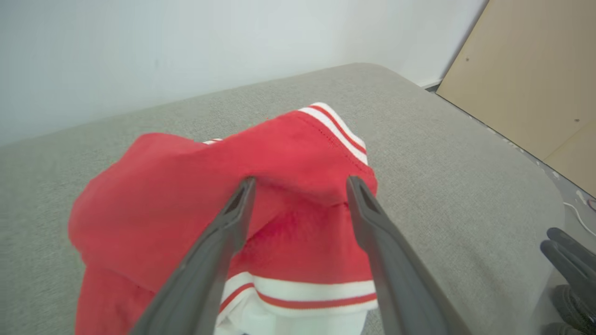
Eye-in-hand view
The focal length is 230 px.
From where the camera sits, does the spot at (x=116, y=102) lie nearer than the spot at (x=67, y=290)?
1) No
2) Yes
1) No
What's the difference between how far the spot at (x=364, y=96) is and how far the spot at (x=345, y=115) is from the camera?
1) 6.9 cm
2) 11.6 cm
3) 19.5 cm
1) 6.9 cm
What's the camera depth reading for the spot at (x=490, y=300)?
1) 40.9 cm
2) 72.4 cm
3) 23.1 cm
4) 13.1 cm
3) 23.1 cm
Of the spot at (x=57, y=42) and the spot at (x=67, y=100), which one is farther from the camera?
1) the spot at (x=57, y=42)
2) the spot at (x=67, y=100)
2) the spot at (x=67, y=100)
